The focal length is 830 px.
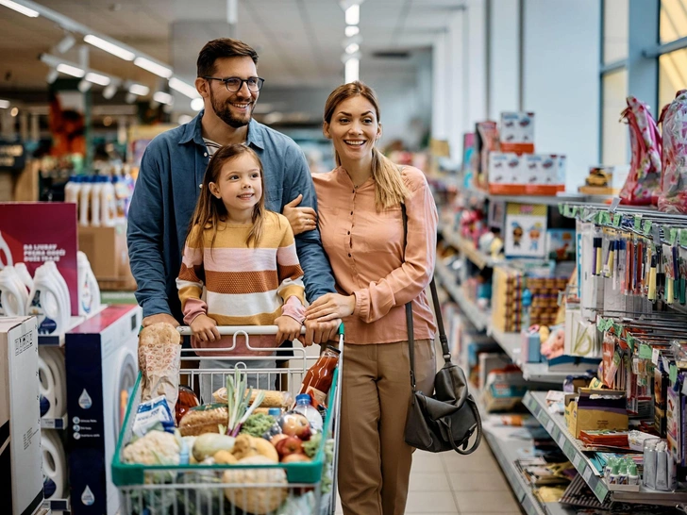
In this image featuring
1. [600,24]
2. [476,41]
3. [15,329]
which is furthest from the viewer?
[476,41]

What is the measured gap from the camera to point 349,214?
3094 millimetres

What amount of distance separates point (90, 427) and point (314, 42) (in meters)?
12.7

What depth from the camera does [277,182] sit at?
9.70 feet

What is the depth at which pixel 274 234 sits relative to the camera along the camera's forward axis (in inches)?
105

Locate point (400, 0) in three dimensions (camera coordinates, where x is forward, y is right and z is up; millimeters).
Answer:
(10969, 751, 3381)

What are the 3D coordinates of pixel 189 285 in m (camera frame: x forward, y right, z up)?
(2.68, -0.50, -0.09)

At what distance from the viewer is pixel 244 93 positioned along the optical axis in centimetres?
273

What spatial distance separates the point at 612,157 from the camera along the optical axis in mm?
6500

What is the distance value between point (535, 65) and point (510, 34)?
2681 millimetres

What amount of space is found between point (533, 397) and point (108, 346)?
81.7 inches

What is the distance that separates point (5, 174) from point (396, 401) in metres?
9.12

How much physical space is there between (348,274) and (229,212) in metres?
0.61

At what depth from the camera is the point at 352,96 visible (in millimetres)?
2971

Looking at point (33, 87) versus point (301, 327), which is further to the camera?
point (33, 87)

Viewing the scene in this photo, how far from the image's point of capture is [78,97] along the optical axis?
59.5 ft

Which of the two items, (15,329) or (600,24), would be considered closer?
(15,329)

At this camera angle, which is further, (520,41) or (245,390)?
(520,41)

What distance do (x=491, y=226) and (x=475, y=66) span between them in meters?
5.64

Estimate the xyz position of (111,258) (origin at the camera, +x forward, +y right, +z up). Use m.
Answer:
(5.26, -1.46, -0.01)

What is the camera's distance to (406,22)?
12961 mm

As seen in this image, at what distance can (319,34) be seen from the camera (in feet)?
47.0

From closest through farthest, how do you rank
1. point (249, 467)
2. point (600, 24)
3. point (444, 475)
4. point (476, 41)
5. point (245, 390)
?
point (249, 467) → point (245, 390) → point (444, 475) → point (600, 24) → point (476, 41)
